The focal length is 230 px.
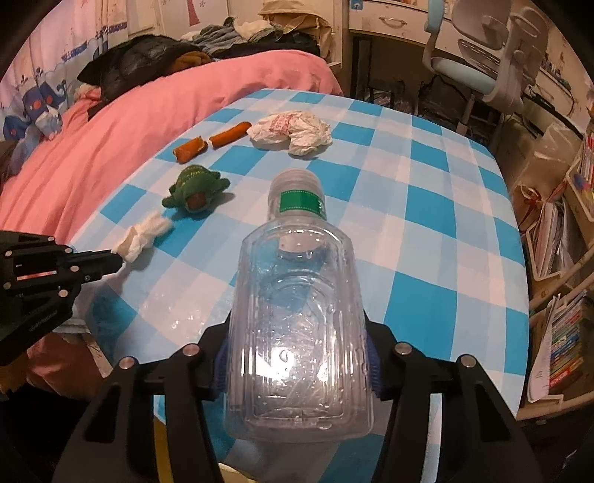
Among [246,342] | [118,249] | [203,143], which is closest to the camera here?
[246,342]

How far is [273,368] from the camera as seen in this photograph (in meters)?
0.08

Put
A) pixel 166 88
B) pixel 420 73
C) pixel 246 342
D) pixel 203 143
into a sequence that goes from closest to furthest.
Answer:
pixel 246 342 → pixel 203 143 → pixel 166 88 → pixel 420 73

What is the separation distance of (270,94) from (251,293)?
433 mm

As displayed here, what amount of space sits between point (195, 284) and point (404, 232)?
17.2cm

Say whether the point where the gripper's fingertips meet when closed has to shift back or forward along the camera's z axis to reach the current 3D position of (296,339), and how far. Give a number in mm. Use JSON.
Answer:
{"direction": "back", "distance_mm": 46}

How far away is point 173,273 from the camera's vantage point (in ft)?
0.53

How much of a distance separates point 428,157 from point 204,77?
1.606 feet

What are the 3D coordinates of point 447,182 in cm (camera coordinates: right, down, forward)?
(17.6, -7.9, 21.7)

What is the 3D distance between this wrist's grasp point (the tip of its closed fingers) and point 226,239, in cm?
9.0

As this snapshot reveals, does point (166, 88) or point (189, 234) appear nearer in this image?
point (189, 234)

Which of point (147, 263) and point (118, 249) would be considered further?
point (147, 263)

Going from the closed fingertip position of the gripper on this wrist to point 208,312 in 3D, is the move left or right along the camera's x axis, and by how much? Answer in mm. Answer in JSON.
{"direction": "left", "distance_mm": 61}

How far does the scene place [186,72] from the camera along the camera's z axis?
45.9cm

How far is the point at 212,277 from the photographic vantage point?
15.9 cm

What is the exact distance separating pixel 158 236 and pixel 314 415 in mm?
186

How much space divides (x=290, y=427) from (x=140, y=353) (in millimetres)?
123

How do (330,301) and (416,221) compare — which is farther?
(416,221)

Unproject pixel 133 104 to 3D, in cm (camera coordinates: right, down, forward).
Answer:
(-37.1, -32.7, 33.6)

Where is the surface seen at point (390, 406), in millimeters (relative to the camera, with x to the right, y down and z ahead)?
(55, 92, 102)

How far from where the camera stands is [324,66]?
0.56 metres

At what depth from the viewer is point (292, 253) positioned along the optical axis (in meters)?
0.10

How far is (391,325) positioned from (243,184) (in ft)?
0.60

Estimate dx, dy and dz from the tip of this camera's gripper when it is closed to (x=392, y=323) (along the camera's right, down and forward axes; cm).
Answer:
(6.1, 1.2, 0.5)

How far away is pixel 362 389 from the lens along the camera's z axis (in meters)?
0.07

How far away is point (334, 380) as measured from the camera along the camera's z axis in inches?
2.88

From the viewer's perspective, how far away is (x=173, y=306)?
0.474ft
